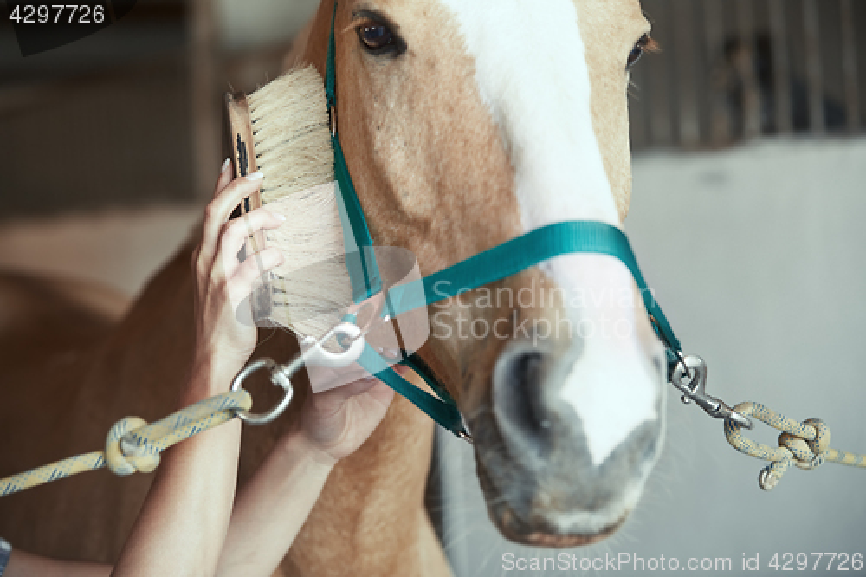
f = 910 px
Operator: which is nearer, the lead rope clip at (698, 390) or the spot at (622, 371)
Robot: The spot at (622, 371)
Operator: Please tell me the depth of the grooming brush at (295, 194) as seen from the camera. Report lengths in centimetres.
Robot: 70.1 cm
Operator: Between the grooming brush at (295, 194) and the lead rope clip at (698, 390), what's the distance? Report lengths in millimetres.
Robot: 330 mm
